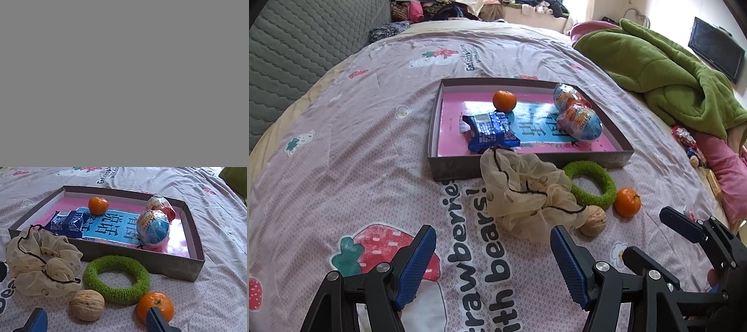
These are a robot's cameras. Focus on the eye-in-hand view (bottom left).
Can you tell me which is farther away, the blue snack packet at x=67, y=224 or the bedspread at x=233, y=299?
the blue snack packet
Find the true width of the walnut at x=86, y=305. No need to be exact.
about 36 mm
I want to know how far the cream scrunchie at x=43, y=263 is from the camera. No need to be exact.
about 195 mm
